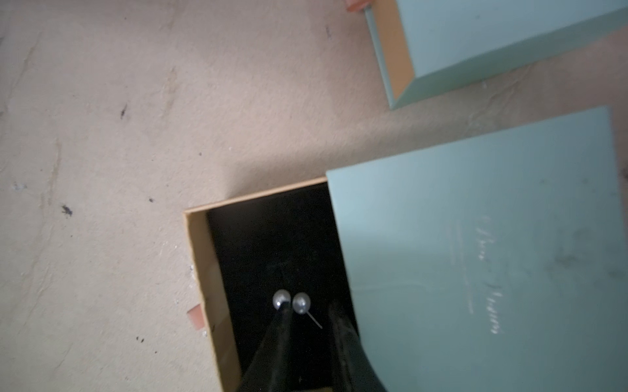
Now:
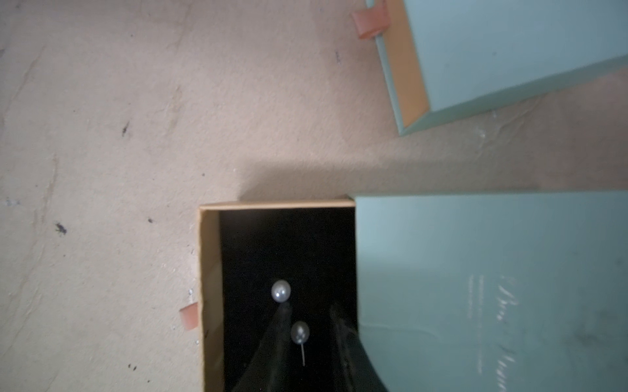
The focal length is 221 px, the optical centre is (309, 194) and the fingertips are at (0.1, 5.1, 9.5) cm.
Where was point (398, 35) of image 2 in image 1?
[384, 5]
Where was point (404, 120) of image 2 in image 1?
[393, 92]
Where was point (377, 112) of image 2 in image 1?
[368, 86]
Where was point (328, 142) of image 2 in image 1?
[320, 118]
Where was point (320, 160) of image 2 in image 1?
[313, 136]
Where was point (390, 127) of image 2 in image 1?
[382, 102]
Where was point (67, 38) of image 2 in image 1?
[63, 23]
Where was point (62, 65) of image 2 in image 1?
[60, 51]
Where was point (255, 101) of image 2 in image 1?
[248, 80]
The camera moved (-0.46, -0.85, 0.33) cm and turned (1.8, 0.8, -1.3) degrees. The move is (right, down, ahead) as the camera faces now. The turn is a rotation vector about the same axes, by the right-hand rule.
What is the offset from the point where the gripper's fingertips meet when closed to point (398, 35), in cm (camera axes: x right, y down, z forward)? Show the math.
In image 1: (384, 5)
Lens distortion: small
With the camera's turn undone = (384, 5) rotated by (-1.8, -0.8, 1.3) degrees = (383, 19)
Parallax in y = 19 − 35 = -16 px
Pixels from centre = 19 − 194 = -175 px
Depth = (focal length × move down − pixels from centre × move ahead) / parallax = (221 × (-0.85) − (-175) × 0.33) / (-16) = (-187.85 − (-57.75)) / (-16) = -130.1 / (-16) = 8.1 cm
Right of the camera ≈ 3.3 cm
Down from the camera ≈ -5.5 cm
From the fingertips = (right, down, depth) − fingertips = (3.3, -5.5, 8.1) − (0.1, 5.1, 9.5) = (3.2, -10.6, -1.4) cm
Would closing now pinch that exact spot? no
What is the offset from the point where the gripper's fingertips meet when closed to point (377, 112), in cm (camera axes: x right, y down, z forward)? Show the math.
In image 1: (368, 86)
Lens distortion: small, but non-square pixels can throw off triangulation
Depth by eye ≈ 11.1 cm
Right of the camera ≈ 3.4 cm
Down from the camera ≈ -3.9 cm
From the fingertips = (right, down, depth) − fingertips = (3.4, -3.9, 11.1) − (0.1, 5.1, 9.5) = (3.3, -9.0, 1.6) cm
Would closing now pinch that exact spot? no
